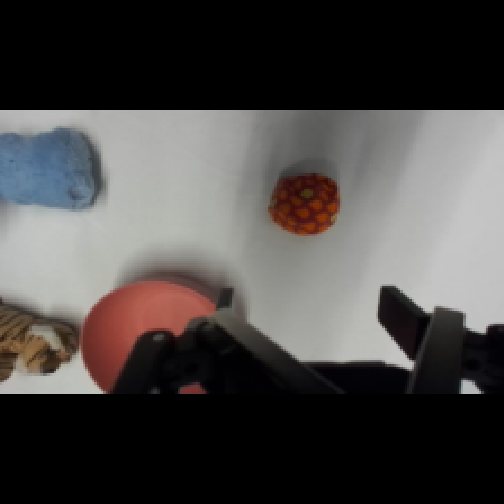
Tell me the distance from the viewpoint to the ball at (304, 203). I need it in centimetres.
25.3 centimetres
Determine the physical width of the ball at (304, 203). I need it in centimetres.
6.4 centimetres
